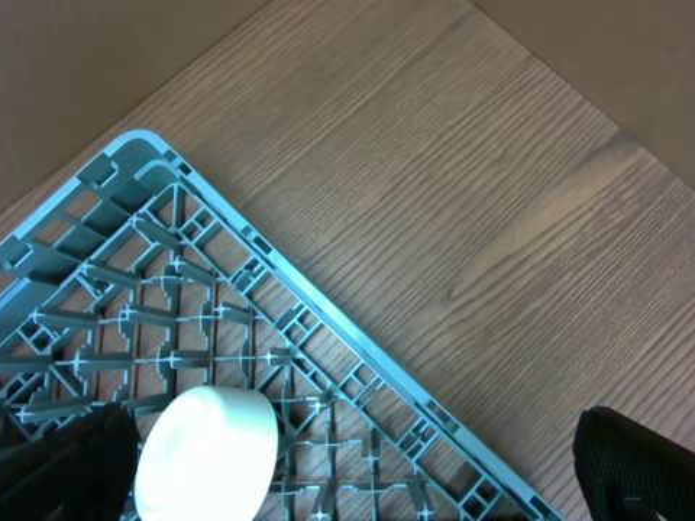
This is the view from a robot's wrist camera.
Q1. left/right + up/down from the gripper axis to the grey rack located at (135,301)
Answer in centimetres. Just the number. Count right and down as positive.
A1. [-21.5, 15.5]

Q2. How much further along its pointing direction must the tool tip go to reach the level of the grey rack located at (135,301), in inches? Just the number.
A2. 12.7

